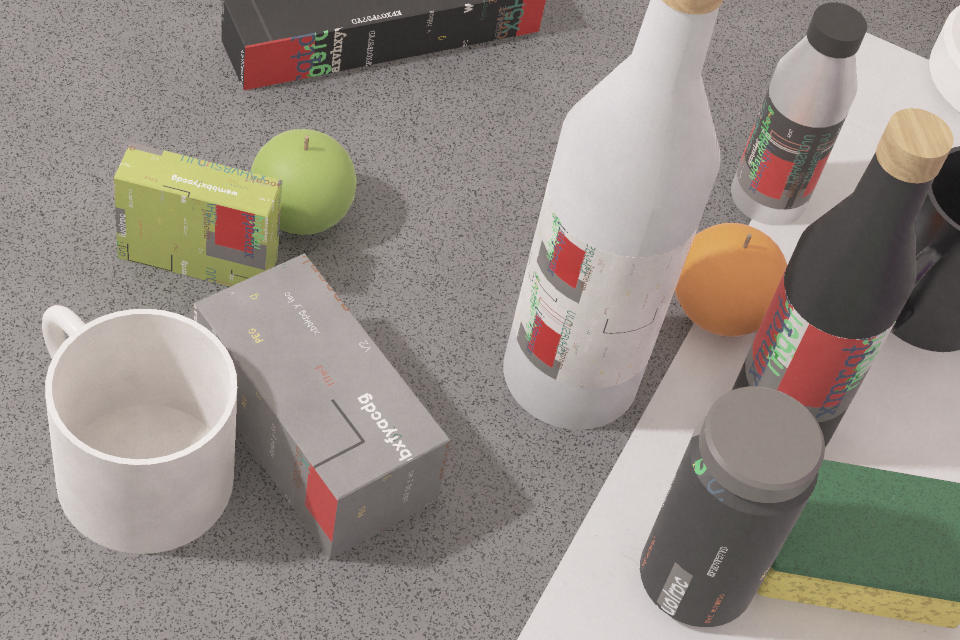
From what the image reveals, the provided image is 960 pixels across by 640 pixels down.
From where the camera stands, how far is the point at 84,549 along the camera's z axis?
0.848 meters

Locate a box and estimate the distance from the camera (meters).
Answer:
(325, 406), 0.845 meters

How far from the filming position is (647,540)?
34.18 inches

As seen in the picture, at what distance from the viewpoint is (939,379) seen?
98.1 centimetres

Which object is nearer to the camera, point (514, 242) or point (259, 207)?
point (259, 207)

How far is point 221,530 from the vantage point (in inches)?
34.03

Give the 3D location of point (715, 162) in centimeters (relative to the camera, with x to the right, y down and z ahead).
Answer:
(10.9, -7.3, 79.6)

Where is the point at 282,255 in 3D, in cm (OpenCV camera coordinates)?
(-11.2, -3.6, 97.3)

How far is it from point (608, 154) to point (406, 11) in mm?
316

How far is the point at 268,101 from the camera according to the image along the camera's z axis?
104.2 cm

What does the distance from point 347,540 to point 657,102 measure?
271mm

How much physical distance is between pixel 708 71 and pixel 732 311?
0.754 ft

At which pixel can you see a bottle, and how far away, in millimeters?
(800, 118), 963 millimeters

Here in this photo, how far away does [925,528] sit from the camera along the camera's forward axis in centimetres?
87.9

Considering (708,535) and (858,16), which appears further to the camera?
(858,16)

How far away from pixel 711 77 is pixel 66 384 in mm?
480

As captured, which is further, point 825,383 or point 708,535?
point 825,383

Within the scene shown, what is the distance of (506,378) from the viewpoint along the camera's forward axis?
0.940 meters

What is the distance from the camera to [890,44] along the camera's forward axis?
114.5 centimetres
